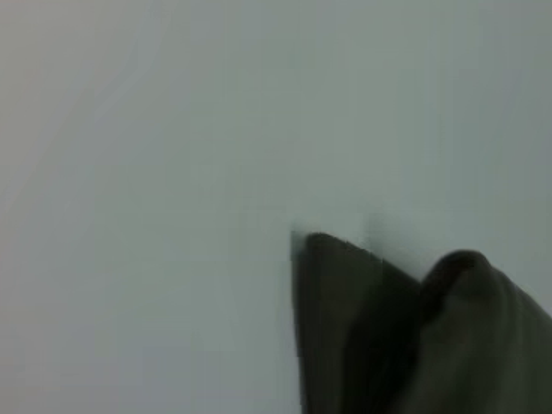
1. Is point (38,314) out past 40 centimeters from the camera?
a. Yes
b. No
b
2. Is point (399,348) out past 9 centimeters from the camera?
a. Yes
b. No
a
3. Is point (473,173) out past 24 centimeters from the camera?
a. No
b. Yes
b
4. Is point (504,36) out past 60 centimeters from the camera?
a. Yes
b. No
b
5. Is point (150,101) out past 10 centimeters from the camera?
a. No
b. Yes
b
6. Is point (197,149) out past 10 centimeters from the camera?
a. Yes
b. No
a
